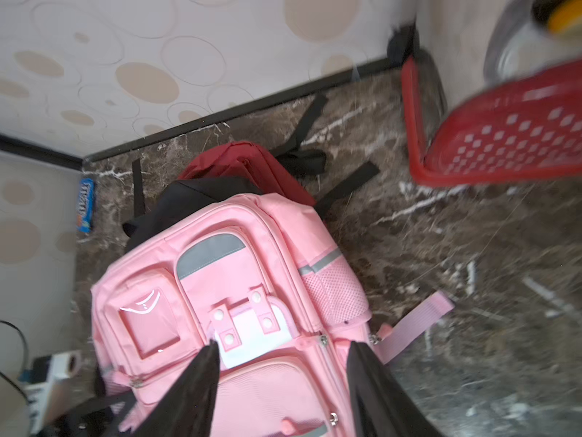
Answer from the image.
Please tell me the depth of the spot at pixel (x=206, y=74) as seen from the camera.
around 43.8 centimeters
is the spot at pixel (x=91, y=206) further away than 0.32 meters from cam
yes
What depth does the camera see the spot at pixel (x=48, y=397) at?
around 32.8 centimeters
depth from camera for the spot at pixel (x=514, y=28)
around 16.9 centimeters
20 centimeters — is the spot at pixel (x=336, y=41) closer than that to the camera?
no
